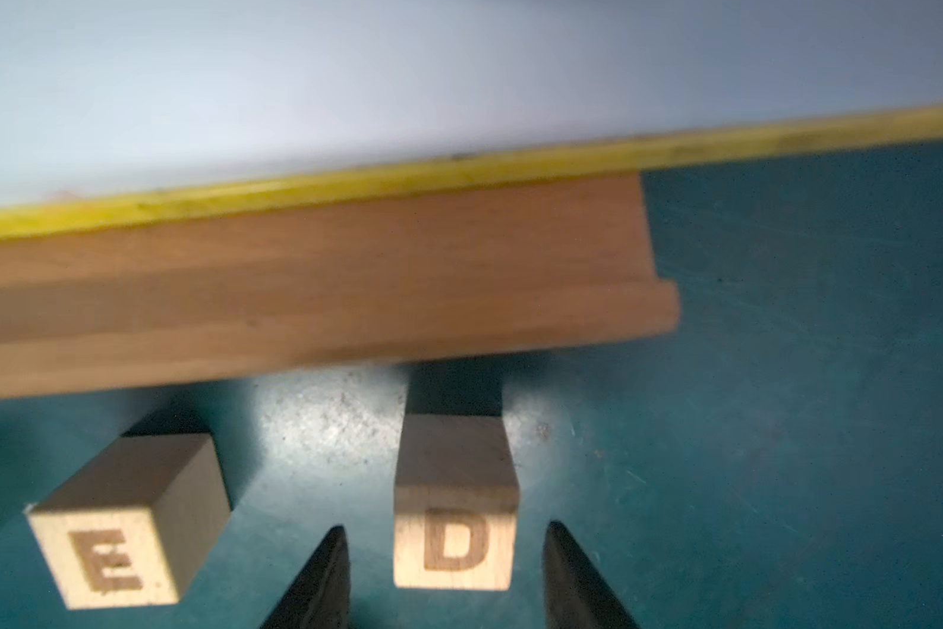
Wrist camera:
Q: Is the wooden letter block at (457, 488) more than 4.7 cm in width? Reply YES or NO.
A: NO
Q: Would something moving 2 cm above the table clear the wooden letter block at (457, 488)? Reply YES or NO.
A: NO
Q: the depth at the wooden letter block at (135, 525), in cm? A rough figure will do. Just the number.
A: 10
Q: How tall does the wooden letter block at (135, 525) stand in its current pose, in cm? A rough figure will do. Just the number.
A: 3
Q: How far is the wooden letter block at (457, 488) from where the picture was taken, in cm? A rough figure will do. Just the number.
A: 9
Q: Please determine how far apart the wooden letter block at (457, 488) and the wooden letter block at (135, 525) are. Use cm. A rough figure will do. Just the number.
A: 8
